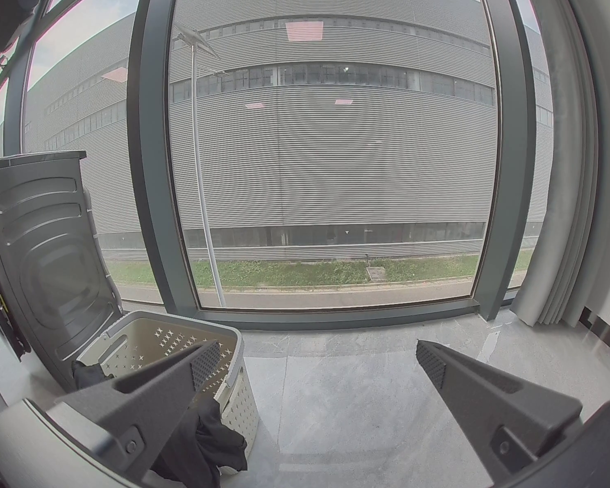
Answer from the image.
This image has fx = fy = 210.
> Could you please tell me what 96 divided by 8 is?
It is 12.
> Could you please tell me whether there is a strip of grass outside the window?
Yes, there is a strip of grass outside the window.
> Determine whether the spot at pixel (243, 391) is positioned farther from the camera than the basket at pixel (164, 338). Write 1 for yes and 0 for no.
0
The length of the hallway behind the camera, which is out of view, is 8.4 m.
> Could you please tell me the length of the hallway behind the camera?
8.4 m
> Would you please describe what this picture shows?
A gripper's two dark jaws are seen in front of a large window, with a light plastic basket holding dark cloth on a shiny tiled floor and a big grey building outside.
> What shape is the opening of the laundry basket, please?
The opening of the basket is roughly rectangular with rounded corners.
